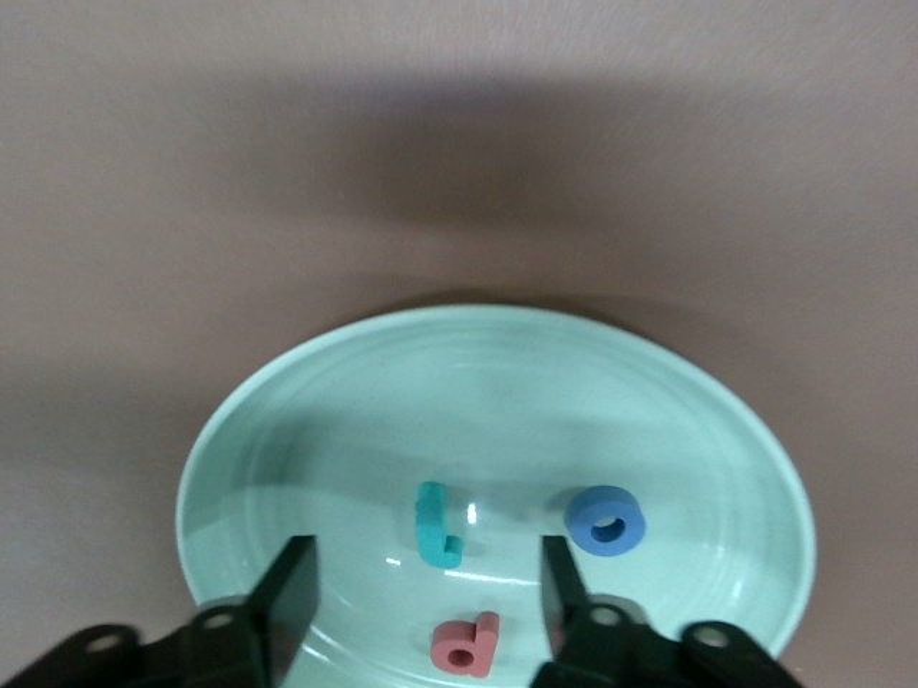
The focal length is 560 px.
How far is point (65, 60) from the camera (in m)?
0.139
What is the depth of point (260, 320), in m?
0.168
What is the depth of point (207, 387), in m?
0.180
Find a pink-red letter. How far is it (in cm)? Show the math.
Pixel: (466, 644)
Edges: (432, 638), (496, 647)
Size in the image = sqrt((496 - 432)**2 + (647 - 638)**2) = 65 px
True size ~ 2.5 cm
Distance = focal length * true size / size in the image = 560 * 2.5 / 65 = 21.5 cm
